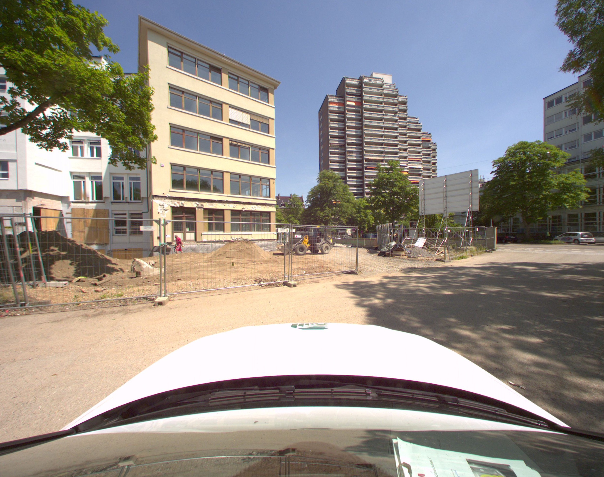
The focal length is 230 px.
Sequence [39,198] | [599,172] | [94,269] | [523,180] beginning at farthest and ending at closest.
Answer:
[523,180] → [39,198] → [94,269] → [599,172]

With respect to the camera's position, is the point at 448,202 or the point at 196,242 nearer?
the point at 448,202

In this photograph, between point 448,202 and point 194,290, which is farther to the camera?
point 448,202

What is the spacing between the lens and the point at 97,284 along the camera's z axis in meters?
7.48

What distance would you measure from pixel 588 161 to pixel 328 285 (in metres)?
8.63

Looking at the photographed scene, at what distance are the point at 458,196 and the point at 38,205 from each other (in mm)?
39935

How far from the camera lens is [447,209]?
21.0 meters

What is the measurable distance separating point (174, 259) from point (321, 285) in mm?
12979

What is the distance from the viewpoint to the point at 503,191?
31778 mm

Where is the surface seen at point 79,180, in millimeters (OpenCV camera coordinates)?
(-24963, -6101, 24847)

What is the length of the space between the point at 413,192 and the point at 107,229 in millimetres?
35294

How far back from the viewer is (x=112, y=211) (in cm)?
2546

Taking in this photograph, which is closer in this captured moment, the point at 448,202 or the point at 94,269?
the point at 94,269

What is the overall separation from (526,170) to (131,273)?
42.5 m

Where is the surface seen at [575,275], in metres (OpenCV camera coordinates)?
(9.32, 1.30, 7.82)

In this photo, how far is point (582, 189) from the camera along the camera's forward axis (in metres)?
27.1

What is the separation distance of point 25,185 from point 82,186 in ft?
14.4

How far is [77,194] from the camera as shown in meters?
26.7

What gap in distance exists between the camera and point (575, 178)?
27223 millimetres

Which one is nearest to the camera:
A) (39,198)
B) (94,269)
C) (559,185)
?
(94,269)

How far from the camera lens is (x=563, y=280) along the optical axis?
23.4 feet

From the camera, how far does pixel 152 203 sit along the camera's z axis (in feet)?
69.1

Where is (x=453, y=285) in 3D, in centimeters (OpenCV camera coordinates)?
(448, 144, 687)
